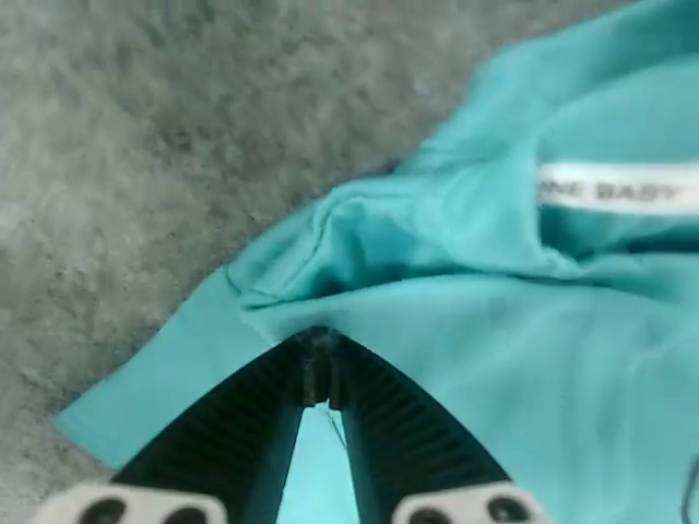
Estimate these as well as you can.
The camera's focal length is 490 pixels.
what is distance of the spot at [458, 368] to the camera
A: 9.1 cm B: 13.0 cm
B
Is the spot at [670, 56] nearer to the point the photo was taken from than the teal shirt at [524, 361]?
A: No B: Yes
B
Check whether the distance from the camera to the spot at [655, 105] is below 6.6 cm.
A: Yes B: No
B
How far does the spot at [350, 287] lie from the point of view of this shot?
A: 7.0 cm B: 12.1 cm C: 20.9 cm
B
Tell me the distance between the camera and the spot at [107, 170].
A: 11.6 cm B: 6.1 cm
A
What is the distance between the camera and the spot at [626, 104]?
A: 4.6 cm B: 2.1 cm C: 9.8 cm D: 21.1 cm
C
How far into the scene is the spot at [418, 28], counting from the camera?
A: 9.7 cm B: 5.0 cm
A
